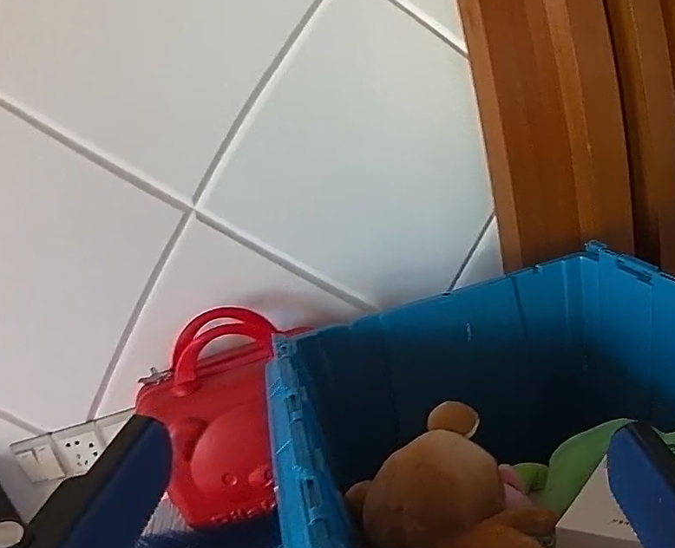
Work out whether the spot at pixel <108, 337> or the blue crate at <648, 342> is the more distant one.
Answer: the spot at pixel <108, 337>
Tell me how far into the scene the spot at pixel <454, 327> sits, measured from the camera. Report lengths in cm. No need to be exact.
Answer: 60 cm
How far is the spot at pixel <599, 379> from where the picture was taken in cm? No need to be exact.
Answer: 60 cm
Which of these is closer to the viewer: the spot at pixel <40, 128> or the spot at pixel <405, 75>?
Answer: the spot at pixel <40, 128>
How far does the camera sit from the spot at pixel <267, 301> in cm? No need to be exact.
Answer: 78 cm
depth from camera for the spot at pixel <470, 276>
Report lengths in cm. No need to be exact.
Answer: 86 cm
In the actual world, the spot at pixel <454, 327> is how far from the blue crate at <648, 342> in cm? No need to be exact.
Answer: 22 cm
